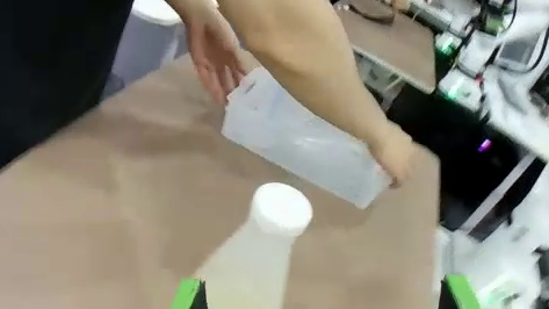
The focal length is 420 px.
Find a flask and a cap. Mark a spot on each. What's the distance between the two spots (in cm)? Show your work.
Flask: pixel (246, 273), depth ≈ 37.6 cm
Cap: pixel (282, 209), depth ≈ 35.0 cm
Gap across the image ≈ 7.2 cm
Depth gap = 37.6 - 35.0 = 2.6 cm
Straight-line distance = sqrt(gap across the image^2 + depth gap^2) = sqrt(7.2^2 + 2.6^2) = 7.7 cm
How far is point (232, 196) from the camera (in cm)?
58.1
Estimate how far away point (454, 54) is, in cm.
226.9
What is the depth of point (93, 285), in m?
0.387
